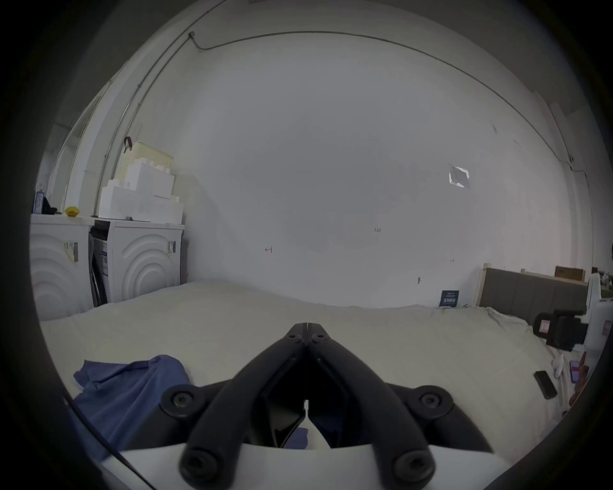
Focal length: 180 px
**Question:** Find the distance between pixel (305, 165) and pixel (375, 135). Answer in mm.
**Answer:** 536

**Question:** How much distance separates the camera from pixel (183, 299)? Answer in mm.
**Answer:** 677

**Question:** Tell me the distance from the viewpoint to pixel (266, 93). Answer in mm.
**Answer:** 1064

